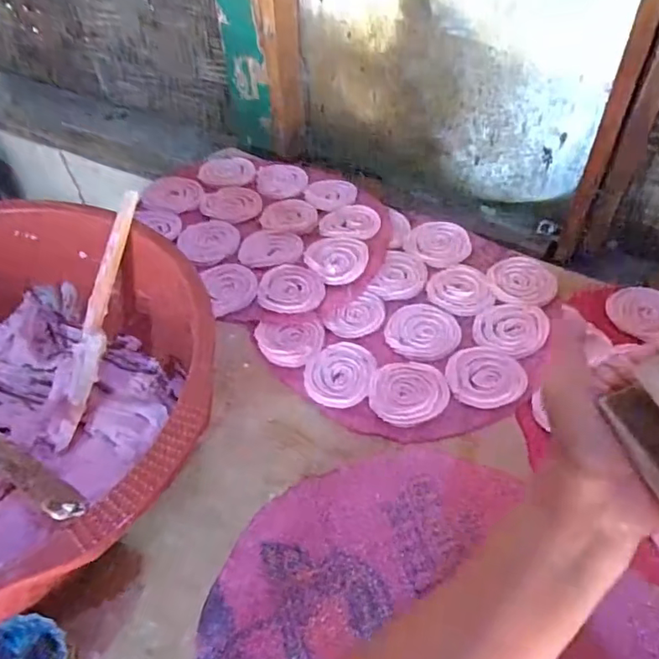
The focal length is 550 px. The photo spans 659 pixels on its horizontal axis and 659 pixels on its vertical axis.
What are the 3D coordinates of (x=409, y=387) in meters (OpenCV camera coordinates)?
(0.079, 0.058, 0.546)

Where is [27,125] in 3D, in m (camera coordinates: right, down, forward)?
(-0.688, -0.465, 1.255)

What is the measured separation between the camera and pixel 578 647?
39.1 cm

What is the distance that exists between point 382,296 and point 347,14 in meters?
0.425

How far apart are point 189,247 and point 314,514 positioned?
0.369 metres

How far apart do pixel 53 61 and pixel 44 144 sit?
0.617ft

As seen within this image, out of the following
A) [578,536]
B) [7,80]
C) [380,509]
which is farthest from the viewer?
[7,80]

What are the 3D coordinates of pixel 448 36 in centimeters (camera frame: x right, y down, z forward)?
(15.6, -38.6, 72.6)

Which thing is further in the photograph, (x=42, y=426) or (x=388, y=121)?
(x=388, y=121)

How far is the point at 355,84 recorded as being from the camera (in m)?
0.837

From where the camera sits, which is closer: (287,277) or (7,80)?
(287,277)

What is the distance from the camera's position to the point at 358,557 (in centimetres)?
44.0

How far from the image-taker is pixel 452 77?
0.758m

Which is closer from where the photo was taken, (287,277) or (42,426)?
(42,426)

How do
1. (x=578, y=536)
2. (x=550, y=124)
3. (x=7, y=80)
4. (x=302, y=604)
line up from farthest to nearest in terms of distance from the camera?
1. (x=7, y=80)
2. (x=550, y=124)
3. (x=302, y=604)
4. (x=578, y=536)

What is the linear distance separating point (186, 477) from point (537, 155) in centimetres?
61.8

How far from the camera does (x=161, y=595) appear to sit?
0.424m

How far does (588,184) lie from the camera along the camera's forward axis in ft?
2.255

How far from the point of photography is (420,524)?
0.457 meters

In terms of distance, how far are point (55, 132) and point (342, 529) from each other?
3.845ft

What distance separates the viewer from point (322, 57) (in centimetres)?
83.3

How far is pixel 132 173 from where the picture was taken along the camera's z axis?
1189mm

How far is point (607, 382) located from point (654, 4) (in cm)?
44.0
